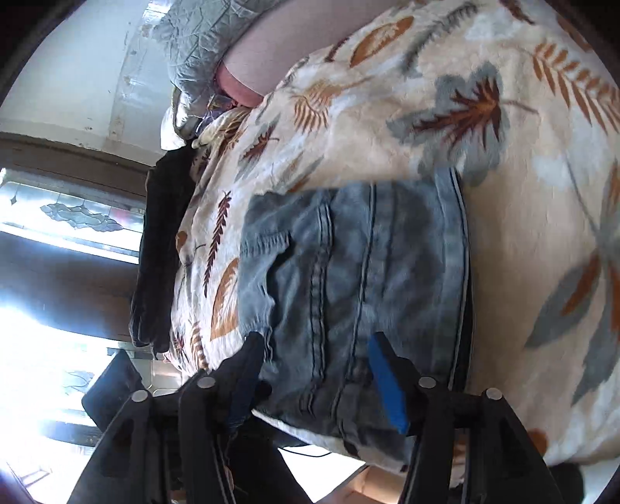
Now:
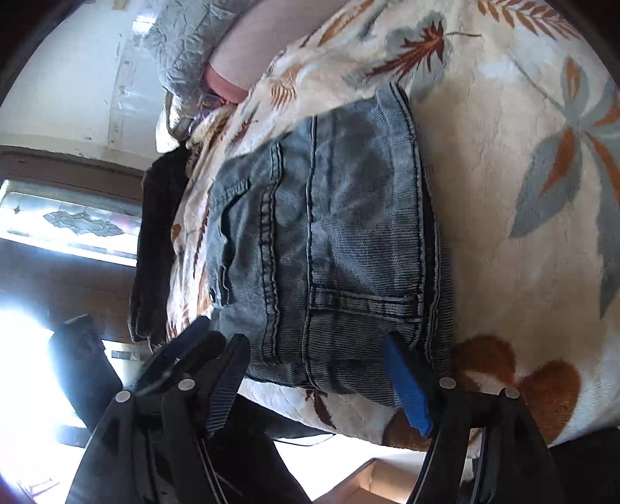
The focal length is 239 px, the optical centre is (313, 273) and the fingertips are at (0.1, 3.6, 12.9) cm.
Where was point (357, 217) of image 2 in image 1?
[408, 308]
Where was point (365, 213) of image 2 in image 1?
[416, 306]
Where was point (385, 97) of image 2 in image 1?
[444, 187]
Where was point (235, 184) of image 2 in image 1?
[272, 234]
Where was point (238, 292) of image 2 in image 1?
[283, 352]
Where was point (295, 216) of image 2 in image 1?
[347, 293]
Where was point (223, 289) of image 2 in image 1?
[267, 348]
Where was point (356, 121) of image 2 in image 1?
[415, 205]
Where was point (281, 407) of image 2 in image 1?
[307, 439]
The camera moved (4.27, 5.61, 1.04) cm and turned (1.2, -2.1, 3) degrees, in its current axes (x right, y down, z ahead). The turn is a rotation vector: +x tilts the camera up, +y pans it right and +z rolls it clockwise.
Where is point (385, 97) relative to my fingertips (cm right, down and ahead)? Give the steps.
Match in image 1: (444, 187)
Lens distortion: too large to triangulate
Depth ≈ 11.6 cm
Right of the camera ≈ 4.5 cm
Down from the camera ≈ -11.2 cm
Offset = (right, down, depth) - fingertips = (4.5, -11.2, 11.6) - (0.1, 3.6, 12.9) = (4.4, -14.8, -1.3) cm
If I closed now, would that point be between the fingertips? no
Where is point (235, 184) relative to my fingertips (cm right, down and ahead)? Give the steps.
Match in image 1: (272, 234)
Lens distortion: too large to triangulate
Depth ≈ 20.4 cm
Right of the camera ≈ -7.4 cm
Down from the camera ≈ -8.4 cm
Offset = (right, down, depth) - fingertips = (-7.4, -8.4, 20.4) - (0.1, 3.6, 12.9) = (-7.5, -12.0, 7.5) cm
If I closed now, would that point be between the fingertips? no
